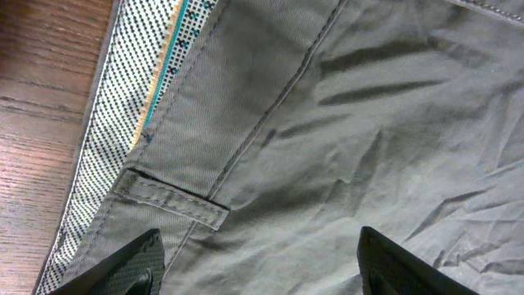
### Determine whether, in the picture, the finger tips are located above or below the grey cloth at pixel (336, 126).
Below

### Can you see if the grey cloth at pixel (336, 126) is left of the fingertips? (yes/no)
No

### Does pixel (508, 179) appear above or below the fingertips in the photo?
Above

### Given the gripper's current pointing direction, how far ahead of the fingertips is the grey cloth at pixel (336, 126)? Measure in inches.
2.1

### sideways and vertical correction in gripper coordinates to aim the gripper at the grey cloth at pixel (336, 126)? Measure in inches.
right 1.5; up 0.9

